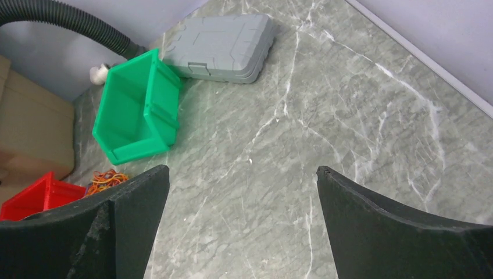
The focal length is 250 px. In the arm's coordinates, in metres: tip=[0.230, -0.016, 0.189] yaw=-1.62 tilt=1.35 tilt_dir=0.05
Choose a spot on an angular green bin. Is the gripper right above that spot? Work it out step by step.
Angular green bin: at (136, 124)
Going straight down, the gripper lands at: (309, 217)
Error right in the image ≈ -0.321 m
Error up in the image ≈ 0.195 m
Image right, in the arm's axes = (cos(yaw), sin(yaw)) = (cos(-1.62), sin(-1.62)) = (-0.049, -0.999)
Image up, in the arm's axes = (-sin(yaw), cos(yaw)) = (0.999, -0.049)
Move = error right × image right + error up × image up = -0.321 × (-0.049, -0.999) + 0.195 × (0.999, -0.049) = (0.211, 0.311) m
Target = tip + move = (0.230, -0.016) + (0.211, 0.311) = (0.441, 0.295) m
Length of the move = √(0.211² + 0.311²) = 0.376 m
Lined up (within 0.02 m)? 0.376 ≥ 0.02, so no
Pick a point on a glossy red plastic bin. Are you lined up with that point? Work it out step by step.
Glossy red plastic bin: at (50, 193)
Going straight down, the gripper lands at: (309, 217)
Error right in the image ≈ -0.391 m
Error up in the image ≈ 0.048 m
Image right, in the arm's axes = (cos(yaw), sin(yaw)) = (cos(-1.62), sin(-1.62)) = (-0.049, -0.999)
Image up, in the arm's axes = (-sin(yaw), cos(yaw)) = (0.999, -0.049)
Move = error right × image right + error up × image up = -0.391 × (-0.049, -0.999) + 0.048 × (0.999, -0.049) = (0.067, 0.388) m
Target = tip + move = (0.230, -0.016) + (0.067, 0.388) = (0.297, 0.372) m
Length of the move = √(0.067² + 0.388²) = 0.394 m
Lined up (within 0.02 m)? 0.394 ≥ 0.02, so no
